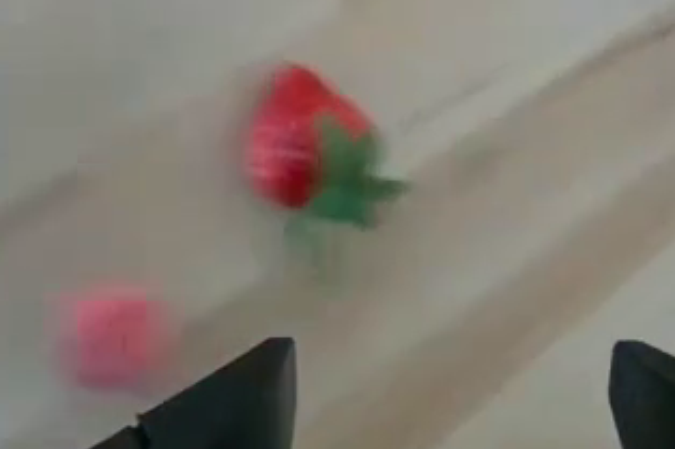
If your eyes travel up the frame, which of the small pink fruit at column 112, row 336 or the red strawberry at column 308, row 145 is the final one they meet?

The red strawberry.

After a horizontal flip of the picture, which one should I tell a viewer is the leftmost, the small pink fruit at column 112, row 336 or the red strawberry at column 308, row 145?

The red strawberry.

Which direction, left or right from the camera's perspective, does the small pink fruit at column 112, row 336 travel if someone pushes it directly toward the red strawberry at column 308, row 145?

Right.

Suppose the gripper picks items starting from the bottom of the frame and working up. Which of the small pink fruit at column 112, row 336 or the red strawberry at column 308, row 145 does it pick second?

The red strawberry.

